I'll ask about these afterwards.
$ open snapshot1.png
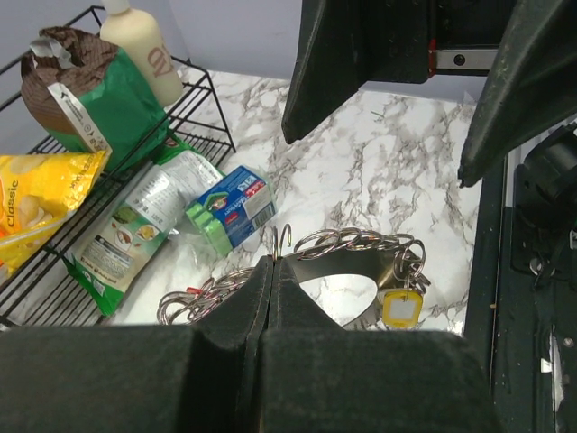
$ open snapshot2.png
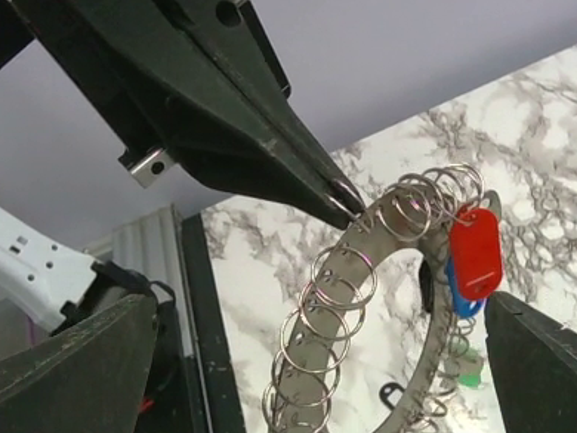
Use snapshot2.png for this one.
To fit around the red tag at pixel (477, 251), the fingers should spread 1.7 centimetres.
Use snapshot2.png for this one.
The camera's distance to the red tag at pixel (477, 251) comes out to 20.3 centimetres.
